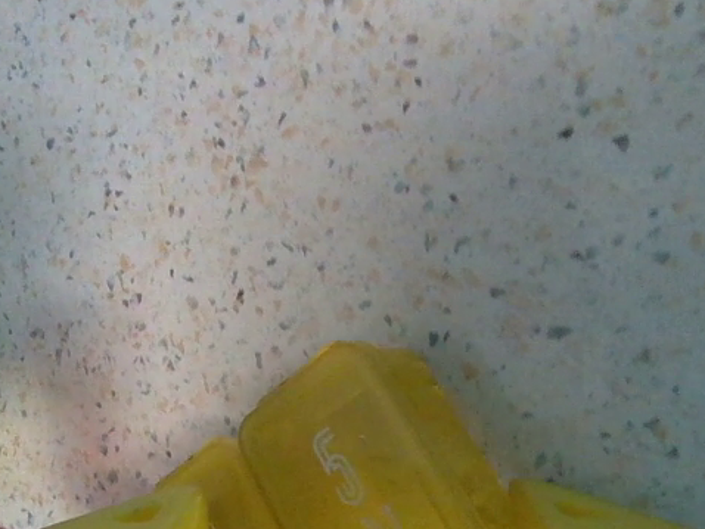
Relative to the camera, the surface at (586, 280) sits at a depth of 92 mm.
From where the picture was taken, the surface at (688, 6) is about 88 mm away.
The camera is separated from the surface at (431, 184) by 105 mm.
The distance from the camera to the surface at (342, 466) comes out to 83 mm.
